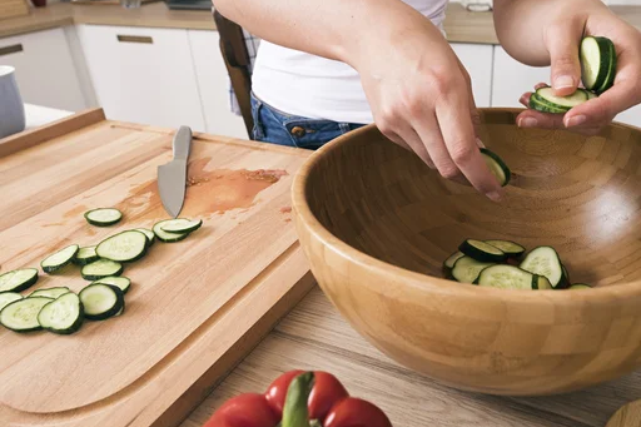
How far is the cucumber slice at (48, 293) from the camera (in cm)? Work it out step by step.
Opposite edges: (27, 296), (70, 290)
Real span ≈ 4.7 cm
Span in pixels = √((70 − 27)² + (296 − 290)²) = 43 px
Focal length ≈ 540 px
Distance from the camera = focal length × real span / span in pixels = 540 × 4.7 / 43 = 59.0 cm
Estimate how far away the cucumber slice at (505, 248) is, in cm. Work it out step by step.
Opposite edges: (485, 241), (525, 251)
Real span ≈ 4.4 cm
Span in pixels = √((525 − 485)² + (251 − 241)²) = 41 px
Distance from the camera = focal length × real span / span in pixels = 540 × 4.4 / 41 = 58.0 cm
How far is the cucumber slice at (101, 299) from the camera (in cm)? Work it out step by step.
Opposite edges: (79, 300), (124, 300)
Real span ≈ 4.5 cm
Span in pixels = 124 − 79 = 45 px
Distance from the camera = focal length × real span / span in pixels = 540 × 4.5 / 45 = 54.0 cm
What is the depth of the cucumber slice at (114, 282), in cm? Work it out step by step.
Opposite edges: (96, 280), (128, 291)
Real span ≈ 3.7 cm
Span in pixels = √((128 − 96)² + (291 − 280)²) = 34 px
Distance from the camera = focal length × real span / span in pixels = 540 × 3.7 / 34 = 58.8 cm
